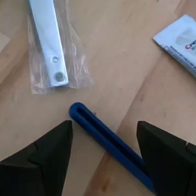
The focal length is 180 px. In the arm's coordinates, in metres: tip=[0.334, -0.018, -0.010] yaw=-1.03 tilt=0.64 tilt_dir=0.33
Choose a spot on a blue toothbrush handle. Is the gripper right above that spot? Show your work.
Blue toothbrush handle: at (99, 133)
Going straight down, the gripper lands at: (105, 130)
Error right in the picture ≈ -0.005 m
Error up in the picture ≈ -0.002 m
Picture right, in the arm's axes = (cos(yaw), sin(yaw)) = (cos(-1.03), sin(-1.03)) = (0.515, -0.857)
Picture up, in the arm's axes = (-sin(yaw), cos(yaw)) = (0.857, 0.515)
Move = error right × picture right + error up × picture up = -0.005 × (0.515, -0.857) + (-0.002) × (0.857, 0.515) = (-0.004, 0.003) m
New position = tip + move = (0.334, -0.018) + (-0.004, 0.003) = (0.330, -0.015) m
Distance to move = √((-0.004)² + 0.003²) = 0.005 m
Lined up (within 0.02 m)? 0.005 < 0.02, so yes
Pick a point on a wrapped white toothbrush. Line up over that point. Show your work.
Wrapped white toothbrush: at (50, 44)
Going straight down, the gripper lands at: (105, 130)
Error right in the picture ≈ -0.038 m
Error up in the picture ≈ 0.054 m
Picture right, in the arm's axes = (cos(yaw), sin(yaw)) = (cos(-1.03), sin(-1.03)) = (0.515, -0.857)
Picture up, in the arm's axes = (-sin(yaw), cos(yaw)) = (0.857, 0.515)
Move = error right × picture right + error up × picture up = -0.038 × (0.515, -0.857) + 0.054 × (0.857, 0.515) = (0.027, 0.060) m
New position = tip + move = (0.334, -0.018) + (0.027, 0.060) = (0.361, 0.042) m
Distance to move = √(0.027² + 0.060²) = 0.066 m
Lined up already (within 0.02 m)? 0.066 ≥ 0.02, so no
